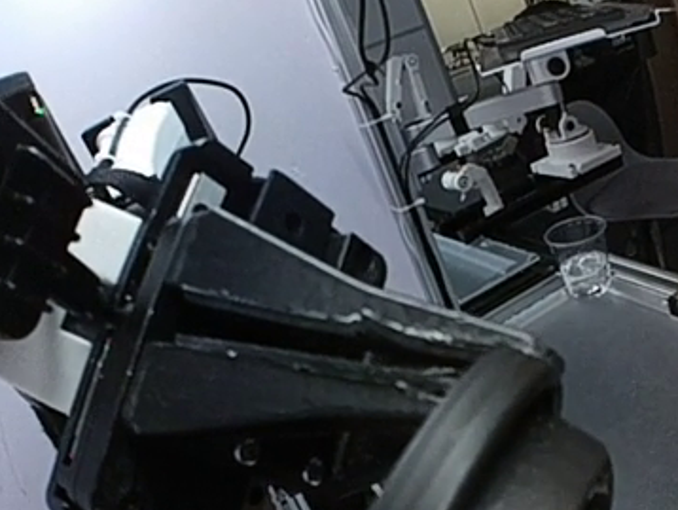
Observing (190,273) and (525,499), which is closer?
(525,499)

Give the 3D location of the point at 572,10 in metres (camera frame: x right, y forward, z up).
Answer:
(0.267, 0.685, 0.296)

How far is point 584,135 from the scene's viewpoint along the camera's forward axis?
1286mm

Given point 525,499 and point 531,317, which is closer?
point 525,499

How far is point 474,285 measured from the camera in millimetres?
1041

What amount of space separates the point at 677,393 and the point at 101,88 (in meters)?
0.71

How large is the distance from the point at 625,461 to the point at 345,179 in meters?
0.47

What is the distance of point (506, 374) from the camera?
7.9cm

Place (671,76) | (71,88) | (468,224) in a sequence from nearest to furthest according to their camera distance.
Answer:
(71,88) < (468,224) < (671,76)

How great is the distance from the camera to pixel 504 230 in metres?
1.22

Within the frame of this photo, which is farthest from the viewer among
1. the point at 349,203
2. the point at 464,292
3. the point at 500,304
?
the point at 464,292

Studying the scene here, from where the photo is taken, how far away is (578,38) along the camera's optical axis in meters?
0.53

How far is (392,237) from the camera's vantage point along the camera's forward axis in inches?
32.46

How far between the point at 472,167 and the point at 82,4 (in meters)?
0.82

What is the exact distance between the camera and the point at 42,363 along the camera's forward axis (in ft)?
0.45

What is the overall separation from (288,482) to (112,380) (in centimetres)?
4.9

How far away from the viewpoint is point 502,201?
127.1cm

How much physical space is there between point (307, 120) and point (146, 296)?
650mm

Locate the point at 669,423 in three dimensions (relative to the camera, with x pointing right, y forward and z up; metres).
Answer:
(0.324, 0.551, -0.161)

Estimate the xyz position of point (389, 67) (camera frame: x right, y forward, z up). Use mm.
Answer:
(56, 735, 223)

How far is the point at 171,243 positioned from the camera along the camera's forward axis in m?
0.14

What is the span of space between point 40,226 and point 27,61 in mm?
653

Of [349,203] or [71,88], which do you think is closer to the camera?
[71,88]
